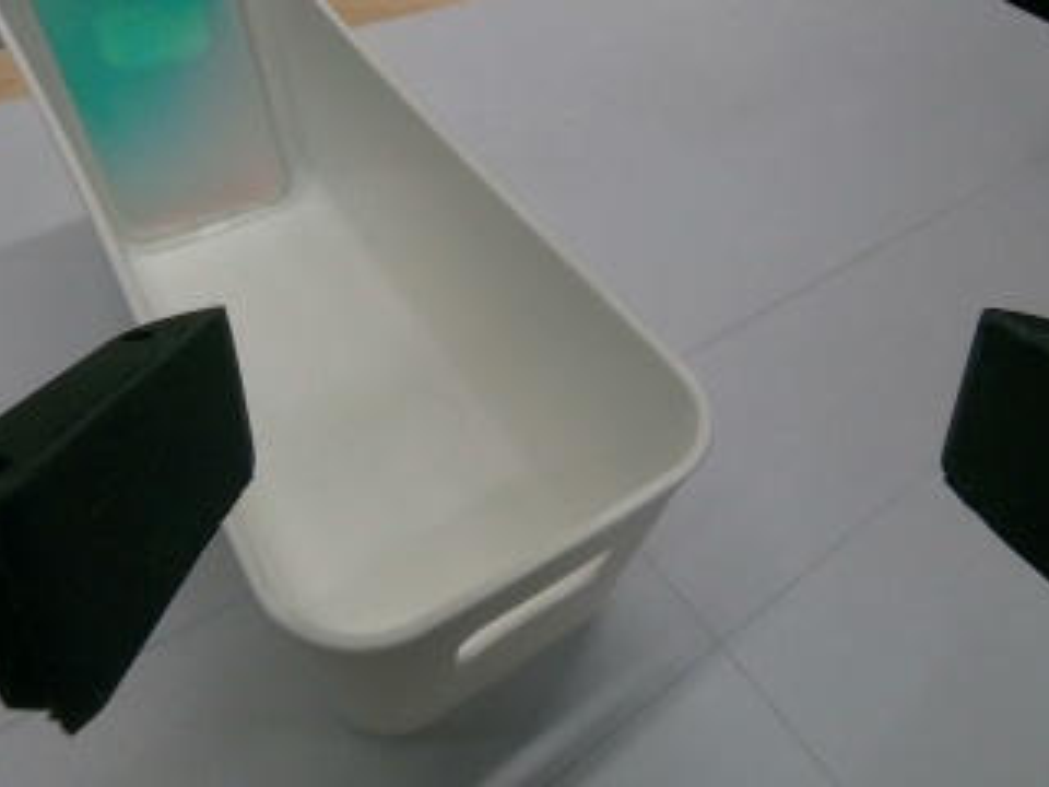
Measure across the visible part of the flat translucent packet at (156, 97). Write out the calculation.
True size ~ 7.2 cm
Edge pixels: (79, 123), (256, 64)
Size in the image = sqrt((256 - 79)**2 + (123 - 64)**2) = 187 px
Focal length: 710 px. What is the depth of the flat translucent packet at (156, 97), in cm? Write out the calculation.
Distance from the camera = focal length * true size / size in the image = 710 * 7.2 / 187 = 27.3 cm
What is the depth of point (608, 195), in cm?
35.0
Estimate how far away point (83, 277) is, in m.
0.280
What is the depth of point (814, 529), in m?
0.246
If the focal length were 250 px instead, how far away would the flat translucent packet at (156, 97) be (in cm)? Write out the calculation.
Distance from the camera = focal length * true size / size in the image = 250 * 7.2 / 187 = 9.6 cm
